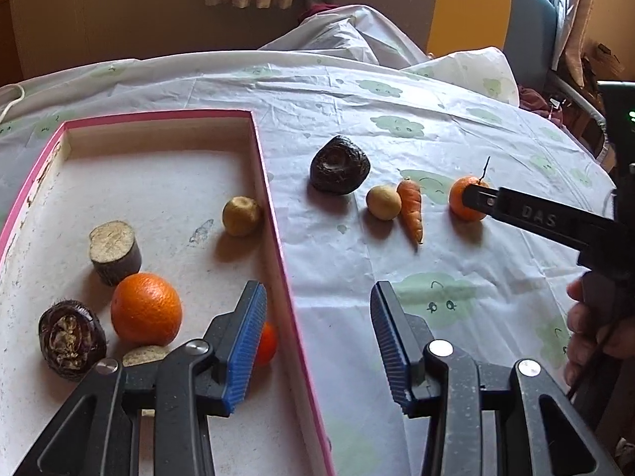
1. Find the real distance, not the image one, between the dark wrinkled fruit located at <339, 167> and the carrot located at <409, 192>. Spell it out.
six centimetres
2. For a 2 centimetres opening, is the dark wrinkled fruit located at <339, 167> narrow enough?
no
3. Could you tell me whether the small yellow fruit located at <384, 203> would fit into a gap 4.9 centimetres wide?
yes
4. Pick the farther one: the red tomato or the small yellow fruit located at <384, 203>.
the small yellow fruit
